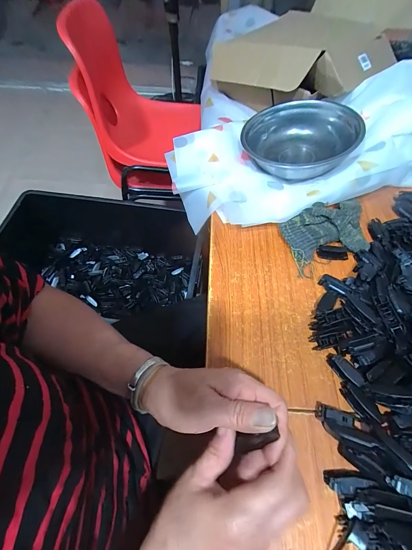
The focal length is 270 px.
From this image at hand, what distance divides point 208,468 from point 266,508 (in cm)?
5.2

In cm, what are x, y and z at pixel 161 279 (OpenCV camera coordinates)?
(-16.3, 1.5, 97.7)

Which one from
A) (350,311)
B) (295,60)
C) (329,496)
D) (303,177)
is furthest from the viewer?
(295,60)

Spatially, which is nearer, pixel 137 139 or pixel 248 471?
pixel 248 471

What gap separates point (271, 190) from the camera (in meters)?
0.472

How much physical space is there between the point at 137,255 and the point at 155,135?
54.0 cm

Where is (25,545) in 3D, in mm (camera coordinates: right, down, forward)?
(-119, 178, 177)

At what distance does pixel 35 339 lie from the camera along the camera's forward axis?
0.943 feet

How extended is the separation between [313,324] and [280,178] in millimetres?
271

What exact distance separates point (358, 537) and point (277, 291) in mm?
262

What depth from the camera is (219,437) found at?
23.8 centimetres

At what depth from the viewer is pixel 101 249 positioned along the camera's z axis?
1.013m

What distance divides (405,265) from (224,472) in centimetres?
34.4

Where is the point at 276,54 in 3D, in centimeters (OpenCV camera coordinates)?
(17.7, -54.9, 67.0)

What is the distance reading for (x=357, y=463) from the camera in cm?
27.5

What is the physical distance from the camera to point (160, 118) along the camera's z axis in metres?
1.021

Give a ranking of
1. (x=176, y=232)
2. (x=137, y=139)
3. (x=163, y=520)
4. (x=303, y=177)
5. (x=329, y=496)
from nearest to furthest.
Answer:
(x=163, y=520) → (x=329, y=496) → (x=303, y=177) → (x=176, y=232) → (x=137, y=139)

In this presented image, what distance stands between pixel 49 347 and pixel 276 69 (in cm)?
85.5

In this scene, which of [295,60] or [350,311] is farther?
[295,60]

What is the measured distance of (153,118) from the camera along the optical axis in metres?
1.040

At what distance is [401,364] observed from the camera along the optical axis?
0.318 metres

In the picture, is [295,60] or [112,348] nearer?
[112,348]

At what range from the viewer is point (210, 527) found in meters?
0.193
